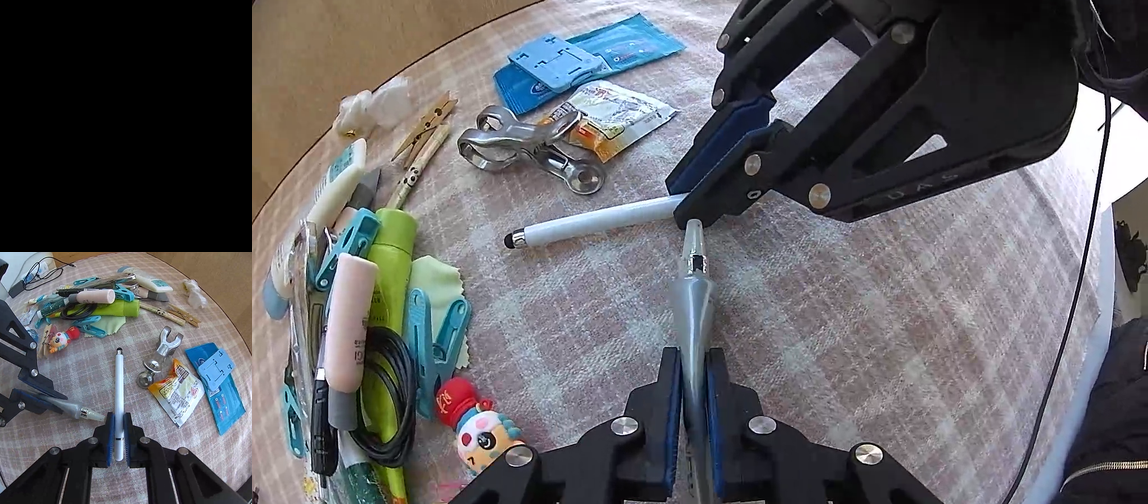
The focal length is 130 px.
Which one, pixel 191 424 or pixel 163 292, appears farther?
pixel 163 292

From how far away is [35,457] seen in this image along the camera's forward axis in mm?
108

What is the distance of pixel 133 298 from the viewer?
0.14 meters

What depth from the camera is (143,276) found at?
15.7 cm

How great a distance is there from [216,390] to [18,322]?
24.0cm

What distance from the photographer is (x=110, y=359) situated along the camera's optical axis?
15.1cm

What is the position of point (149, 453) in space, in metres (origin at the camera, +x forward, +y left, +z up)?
(0.067, -0.015, -0.046)

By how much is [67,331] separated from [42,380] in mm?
81

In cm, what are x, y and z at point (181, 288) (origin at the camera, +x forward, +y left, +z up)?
(20.2, -12.1, 19.2)

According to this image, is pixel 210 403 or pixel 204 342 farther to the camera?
pixel 204 342

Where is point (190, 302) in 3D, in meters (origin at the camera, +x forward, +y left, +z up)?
(0.179, -0.121, 0.140)

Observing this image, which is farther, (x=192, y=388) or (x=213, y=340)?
(x=213, y=340)

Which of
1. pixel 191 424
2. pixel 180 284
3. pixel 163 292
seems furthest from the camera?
pixel 180 284

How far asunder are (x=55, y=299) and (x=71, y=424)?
8.20 inches

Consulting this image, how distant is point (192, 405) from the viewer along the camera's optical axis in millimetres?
128

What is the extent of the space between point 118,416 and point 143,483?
0.09 meters

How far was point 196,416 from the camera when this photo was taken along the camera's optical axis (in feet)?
0.42

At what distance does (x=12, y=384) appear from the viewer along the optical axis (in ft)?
0.46

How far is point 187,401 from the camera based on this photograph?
0.13 metres

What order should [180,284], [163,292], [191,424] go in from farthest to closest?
[180,284]
[163,292]
[191,424]

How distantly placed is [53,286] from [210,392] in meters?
0.41

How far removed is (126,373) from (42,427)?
0.12 meters

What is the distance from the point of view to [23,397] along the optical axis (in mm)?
87
